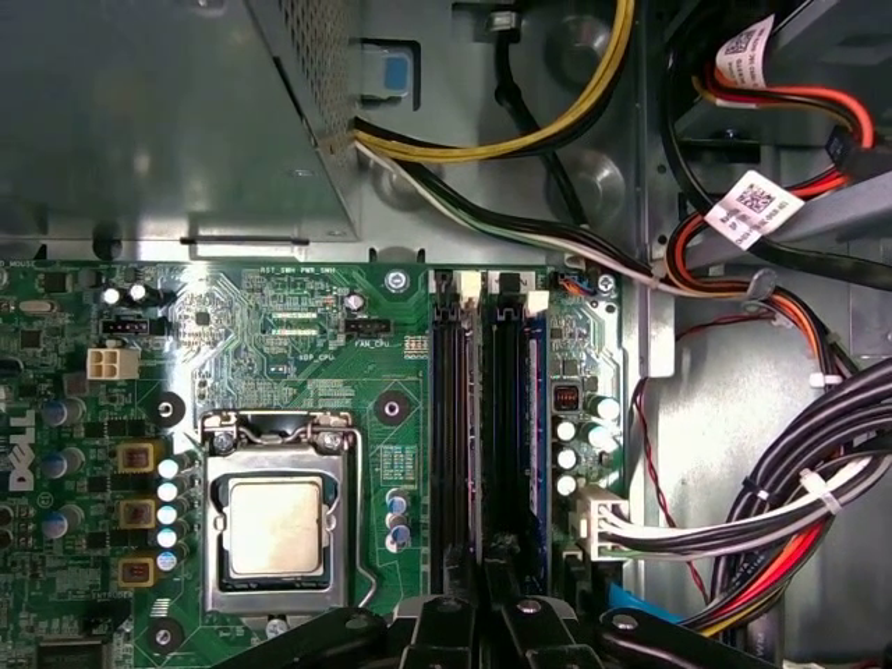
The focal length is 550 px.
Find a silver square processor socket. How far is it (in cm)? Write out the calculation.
Pixel: (273, 514)
Opposite edges: (274, 478), (274, 577)
Apparent size = 577 − 478 = 99 px
Physical size ≈ 3.2 cm
Distance = focal length × physical size ÷ apparent size = 550 × 3.2 ÷ 99 = 17.8 cm
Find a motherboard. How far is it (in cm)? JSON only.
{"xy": [245, 449], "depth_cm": 18.1}
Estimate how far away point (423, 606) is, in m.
0.11
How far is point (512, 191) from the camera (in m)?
0.20
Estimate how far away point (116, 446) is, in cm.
18.1
